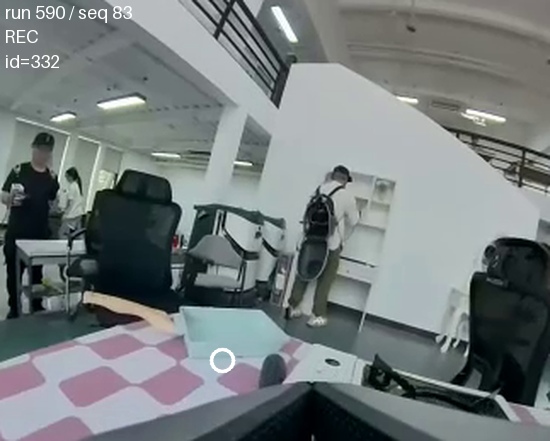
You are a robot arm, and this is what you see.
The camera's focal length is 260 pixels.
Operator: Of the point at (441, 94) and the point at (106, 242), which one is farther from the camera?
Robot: The point at (441, 94)
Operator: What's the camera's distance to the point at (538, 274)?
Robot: Approx. 54 centimeters
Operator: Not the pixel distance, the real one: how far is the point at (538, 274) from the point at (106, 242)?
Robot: Approx. 196 centimeters
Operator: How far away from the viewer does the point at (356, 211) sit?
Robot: Approx. 271 centimeters
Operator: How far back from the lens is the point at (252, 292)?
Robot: Approx. 282 centimeters
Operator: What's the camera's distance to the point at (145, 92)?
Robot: Approx. 371 centimeters
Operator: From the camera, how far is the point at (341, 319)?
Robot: Approx. 296 centimeters
